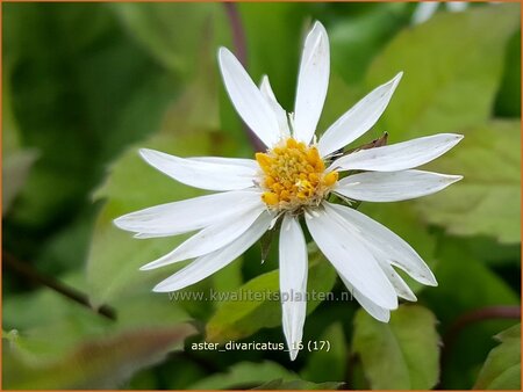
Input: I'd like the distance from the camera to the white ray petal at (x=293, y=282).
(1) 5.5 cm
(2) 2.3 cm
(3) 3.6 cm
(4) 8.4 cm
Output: (4) 8.4 cm
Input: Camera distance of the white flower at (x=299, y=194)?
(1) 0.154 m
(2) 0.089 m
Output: (2) 0.089 m
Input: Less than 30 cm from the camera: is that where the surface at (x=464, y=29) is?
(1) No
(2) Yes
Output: (2) Yes
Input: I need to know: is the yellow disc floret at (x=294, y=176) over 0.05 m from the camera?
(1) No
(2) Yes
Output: (2) Yes
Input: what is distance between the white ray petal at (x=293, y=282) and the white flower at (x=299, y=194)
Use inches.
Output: 0.3 in
